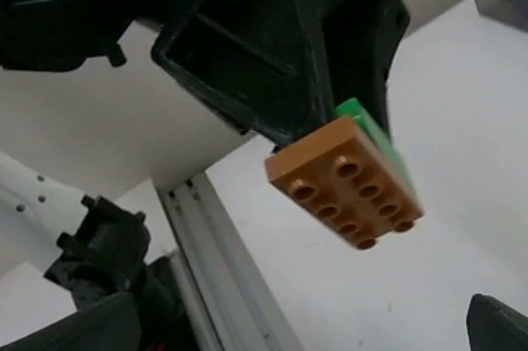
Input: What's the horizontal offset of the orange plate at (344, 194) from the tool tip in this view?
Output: right by 13 mm
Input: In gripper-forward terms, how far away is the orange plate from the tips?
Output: 53 mm
